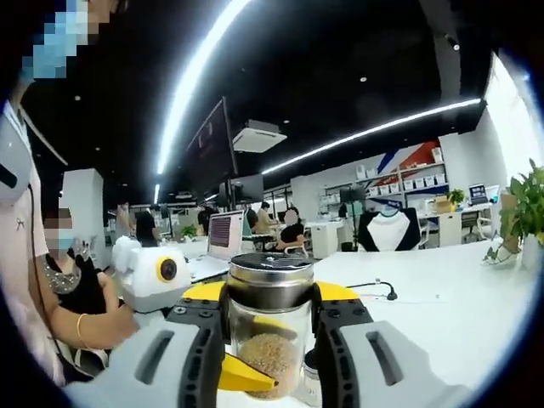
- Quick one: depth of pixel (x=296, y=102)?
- ~8.2 feet
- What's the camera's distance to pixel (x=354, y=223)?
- ~12.3 feet
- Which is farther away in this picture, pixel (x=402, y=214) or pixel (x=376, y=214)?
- pixel (x=376, y=214)
